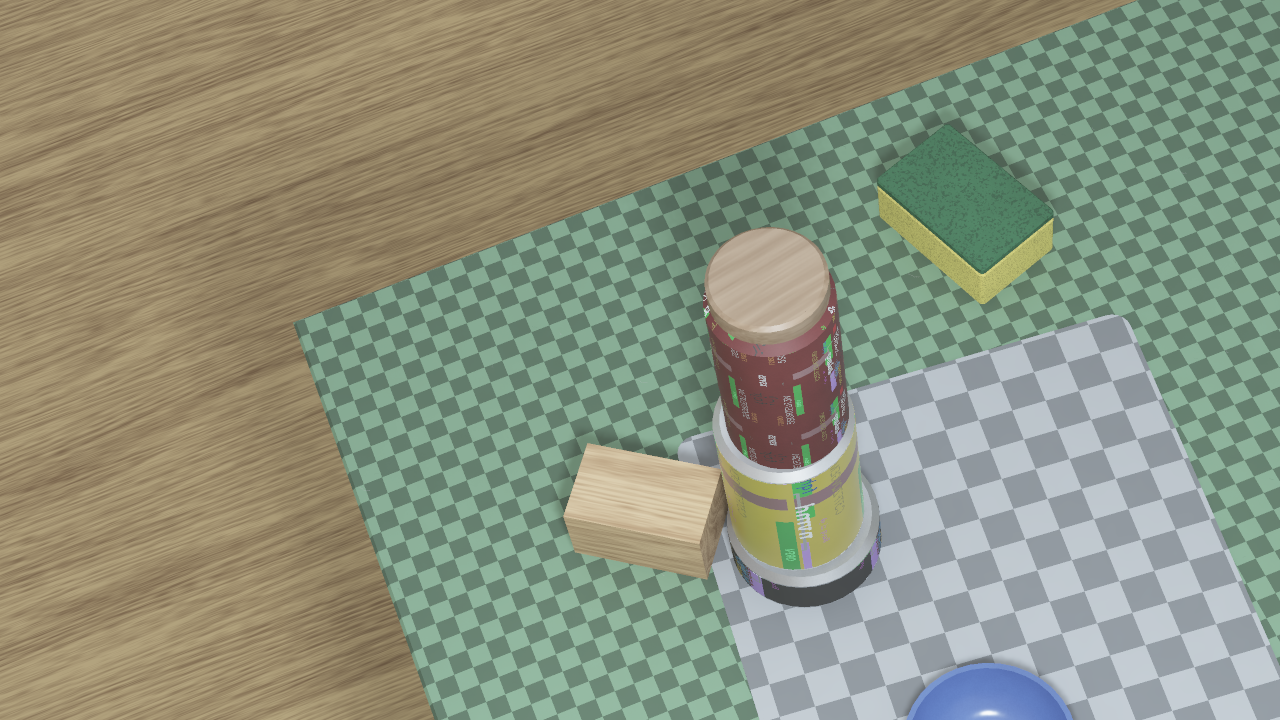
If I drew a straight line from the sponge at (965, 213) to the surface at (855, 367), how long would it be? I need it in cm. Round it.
I get 11 cm.
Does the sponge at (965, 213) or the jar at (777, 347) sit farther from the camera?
The sponge.
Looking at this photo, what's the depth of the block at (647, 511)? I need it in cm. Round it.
Its depth is about 139 cm.
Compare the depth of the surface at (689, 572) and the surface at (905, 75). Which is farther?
The surface at (905, 75).
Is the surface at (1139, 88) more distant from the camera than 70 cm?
Yes
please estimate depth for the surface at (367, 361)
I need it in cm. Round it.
Its depth is about 152 cm.
